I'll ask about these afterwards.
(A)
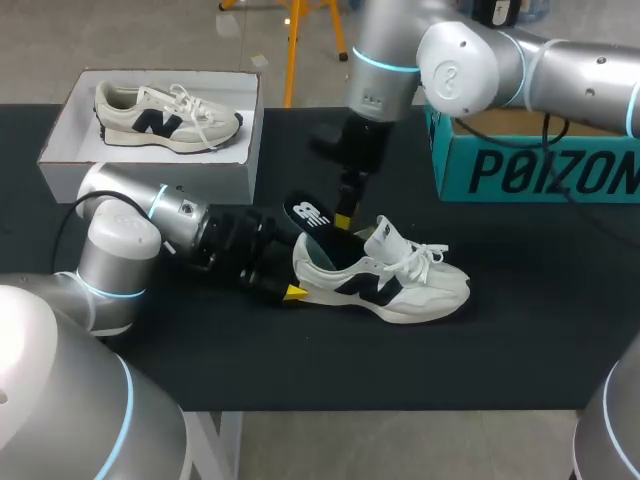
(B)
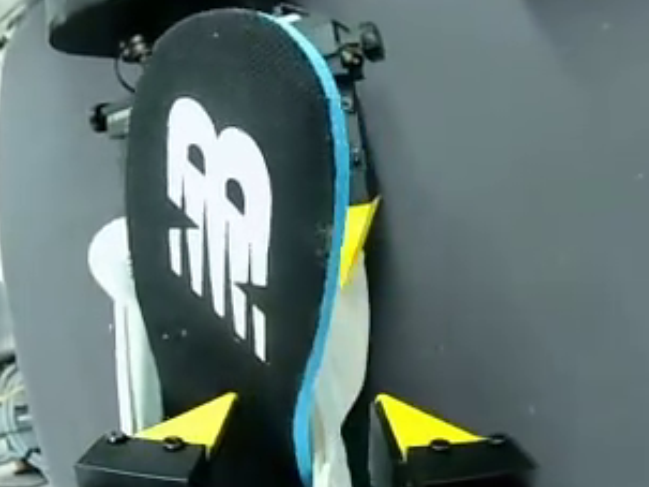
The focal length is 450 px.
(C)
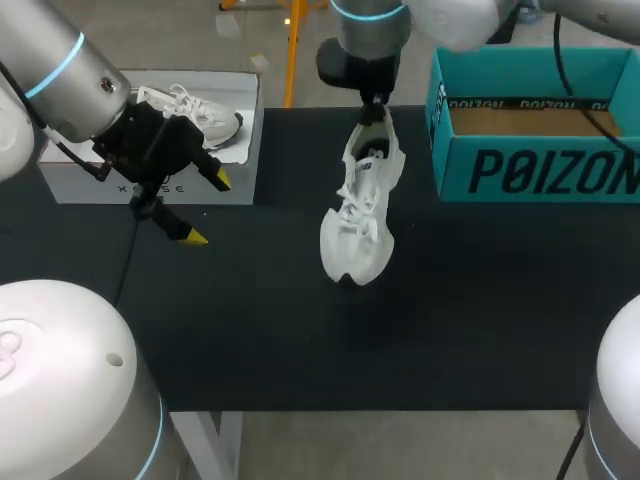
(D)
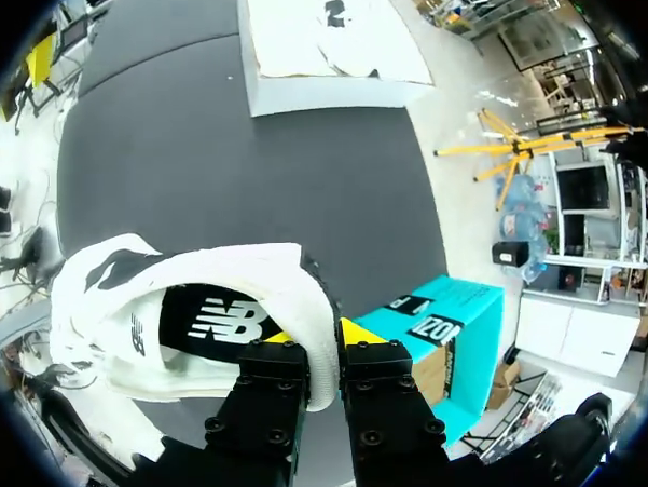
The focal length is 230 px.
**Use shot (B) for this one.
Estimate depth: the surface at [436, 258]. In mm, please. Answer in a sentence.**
The range from the camera to the surface at [436, 258] is 212 millimetres.

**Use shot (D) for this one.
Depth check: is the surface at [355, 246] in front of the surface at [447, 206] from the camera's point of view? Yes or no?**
yes

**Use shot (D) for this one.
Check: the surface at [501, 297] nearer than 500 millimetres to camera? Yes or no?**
yes

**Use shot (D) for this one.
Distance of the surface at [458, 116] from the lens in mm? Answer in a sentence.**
The image puts the surface at [458, 116] at a depth of 1473 millimetres.

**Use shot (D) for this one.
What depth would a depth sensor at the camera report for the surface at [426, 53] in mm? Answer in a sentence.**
The distance from the camera to the surface at [426, 53] is 1379 millimetres.

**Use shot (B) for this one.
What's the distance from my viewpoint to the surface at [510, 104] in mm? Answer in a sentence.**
The estimated depth of the surface at [510, 104] from the camera is 209 millimetres.

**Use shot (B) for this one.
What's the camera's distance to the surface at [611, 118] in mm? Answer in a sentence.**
Measured from the camera, the surface at [611, 118] is 194 millimetres away.

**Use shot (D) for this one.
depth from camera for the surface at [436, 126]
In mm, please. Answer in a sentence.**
In camera coordinates, the surface at [436, 126] has a depth of 1384 millimetres.

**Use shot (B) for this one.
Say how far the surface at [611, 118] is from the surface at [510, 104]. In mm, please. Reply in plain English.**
Straight-line distance, the surface at [611, 118] to the surface at [510, 104]: 56 millimetres.

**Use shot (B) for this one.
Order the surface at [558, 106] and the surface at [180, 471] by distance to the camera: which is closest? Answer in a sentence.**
Looking at the surface at [558, 106] and the surface at [180, 471], the camera sits closer to the surface at [180, 471].

